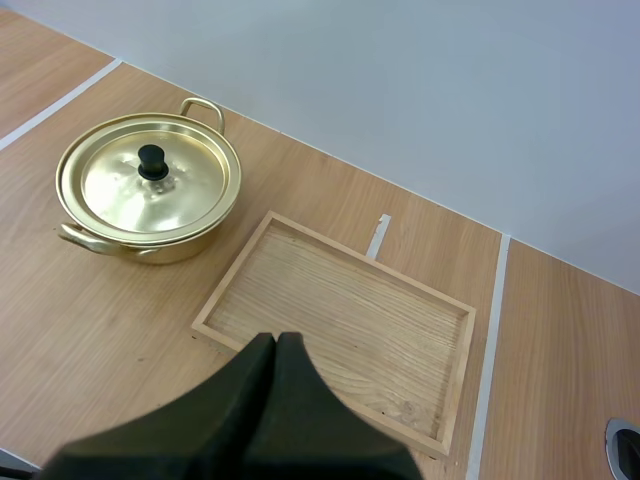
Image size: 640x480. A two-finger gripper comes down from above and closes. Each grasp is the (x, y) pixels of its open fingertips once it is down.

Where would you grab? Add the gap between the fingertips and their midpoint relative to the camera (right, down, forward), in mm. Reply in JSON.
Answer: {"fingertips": [[349, 276], [359, 246]], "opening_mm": 44, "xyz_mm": [37, 20, 445]}

